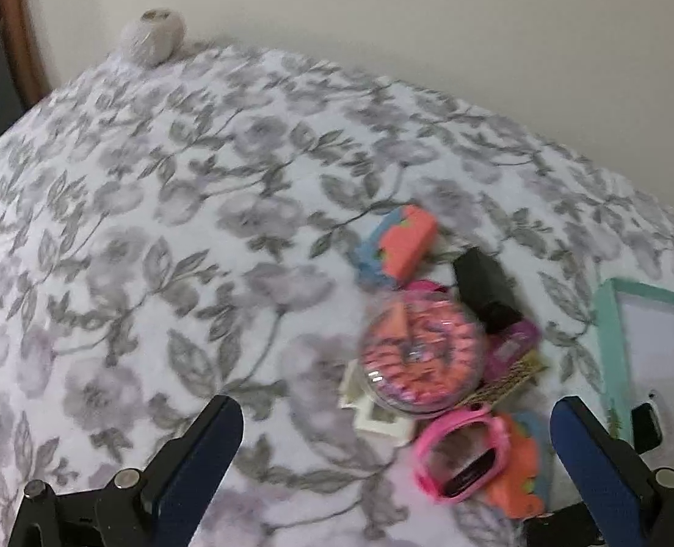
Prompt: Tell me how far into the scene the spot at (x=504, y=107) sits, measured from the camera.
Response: 439 mm

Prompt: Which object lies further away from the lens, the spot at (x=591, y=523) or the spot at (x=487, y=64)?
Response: the spot at (x=487, y=64)

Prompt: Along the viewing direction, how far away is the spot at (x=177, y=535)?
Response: 65 mm

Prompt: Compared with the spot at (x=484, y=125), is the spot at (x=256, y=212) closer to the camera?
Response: yes

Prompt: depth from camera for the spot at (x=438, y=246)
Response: 304 mm

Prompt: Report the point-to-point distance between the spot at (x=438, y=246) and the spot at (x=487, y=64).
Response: 298 mm

